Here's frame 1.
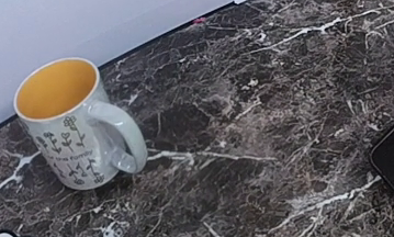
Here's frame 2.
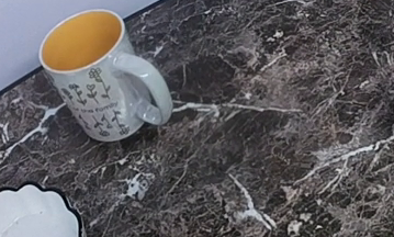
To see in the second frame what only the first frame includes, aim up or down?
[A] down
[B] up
B

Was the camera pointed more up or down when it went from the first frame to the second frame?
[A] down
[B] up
A

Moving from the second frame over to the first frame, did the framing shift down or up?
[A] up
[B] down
A

